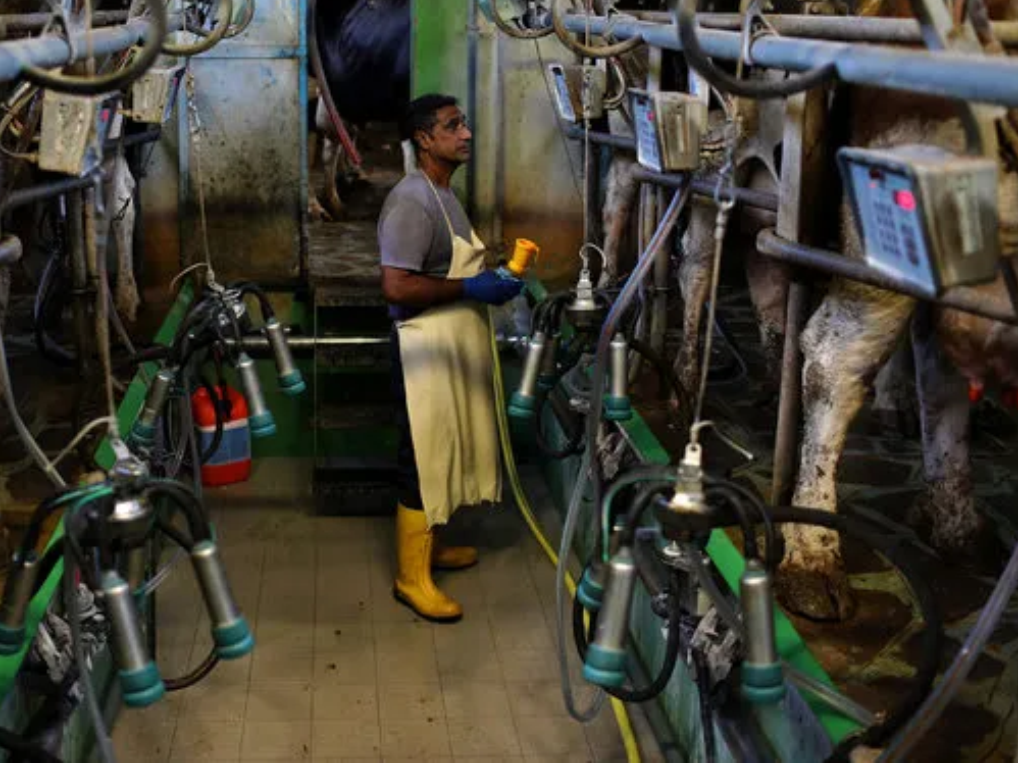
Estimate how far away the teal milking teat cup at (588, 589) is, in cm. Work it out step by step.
Endpoints: (598, 568), (591, 611)
Actual size ≈ 10.3 cm
Size in the image = √((598 − 591)² + (611 − 568)²) = 44 px
Focal length ≈ 1280 px
Depth = focal length × actual size ÷ size in the image = 1280 × 10.3 ÷ 44 = 299.6 cm
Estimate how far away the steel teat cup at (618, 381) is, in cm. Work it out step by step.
Endpoints: (617, 333), (617, 421)
Actual size ≈ 26.8 cm
Size in the image = 421 − 333 = 88 px
Depth = focal length × actual size ÷ size in the image = 1280 × 26.8 ÷ 88 = 389.8 cm
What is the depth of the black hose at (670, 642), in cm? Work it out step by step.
Endpoints: (677, 580), (608, 695)
Actual size ≈ 37.9 cm
Size in the image = √((677 − 608)² + (695 − 580)²) = 134 px
Depth = focal length × actual size ÷ size in the image = 1280 × 37.9 ÷ 134 = 362.0 cm
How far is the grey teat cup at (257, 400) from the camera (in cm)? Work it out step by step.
Endpoints: (243, 352), (263, 437)
Actual size ≈ 27.0 cm
Size in the image = √((263 − 243)² + (437 − 352)²) = 87 px
Depth = focal length × actual size ÷ size in the image = 1280 × 27.0 ÷ 87 = 397.2 cm
